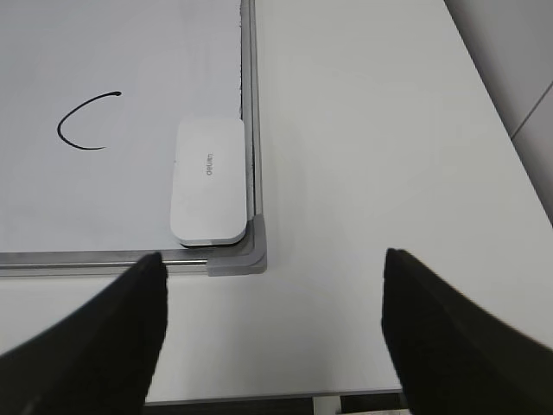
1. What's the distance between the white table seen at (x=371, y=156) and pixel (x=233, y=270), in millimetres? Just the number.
187
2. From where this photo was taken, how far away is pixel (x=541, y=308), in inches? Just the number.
13.6
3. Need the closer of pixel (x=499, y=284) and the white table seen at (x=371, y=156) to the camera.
pixel (x=499, y=284)
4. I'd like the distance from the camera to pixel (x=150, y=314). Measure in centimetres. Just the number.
10.4
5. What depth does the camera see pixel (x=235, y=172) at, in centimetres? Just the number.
36.8
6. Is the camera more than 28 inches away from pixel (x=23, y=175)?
nope
